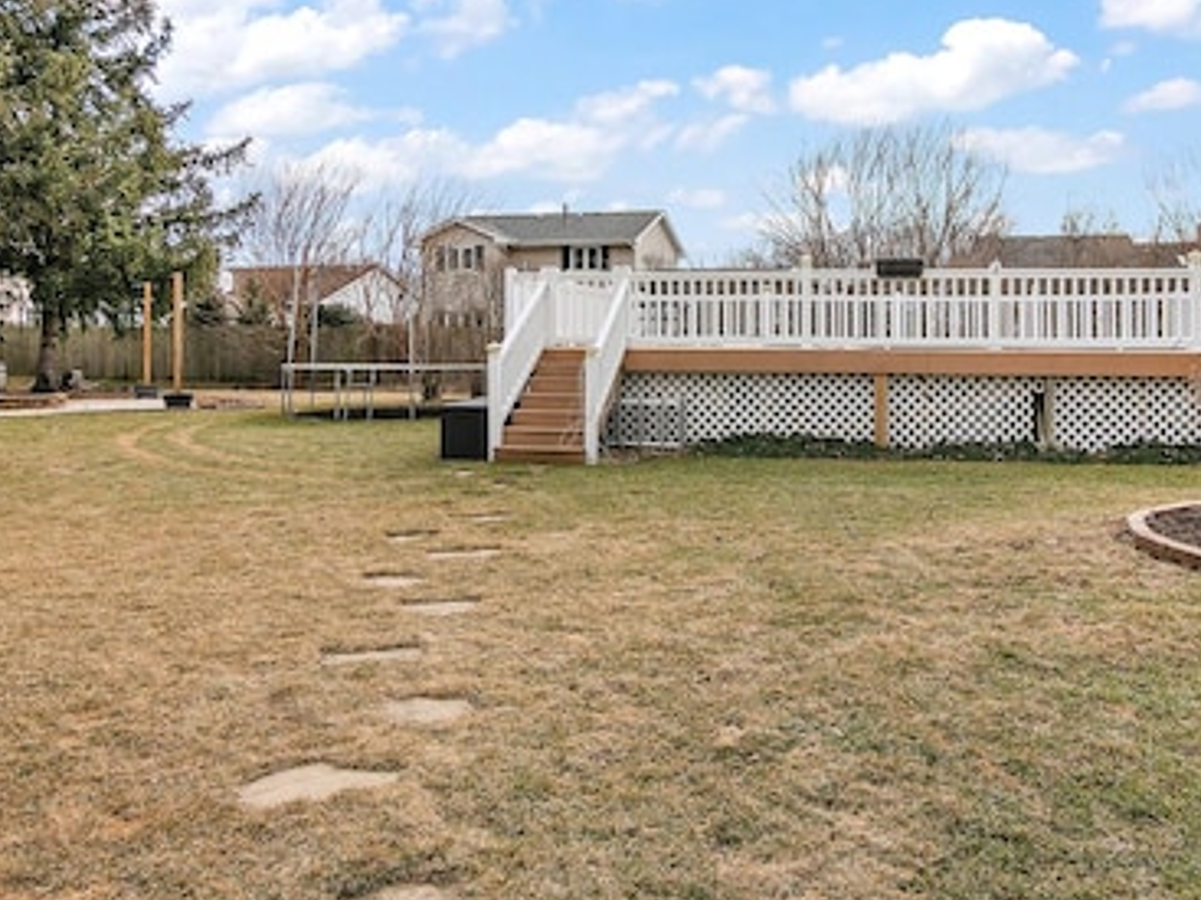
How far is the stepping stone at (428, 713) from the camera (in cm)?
362.3
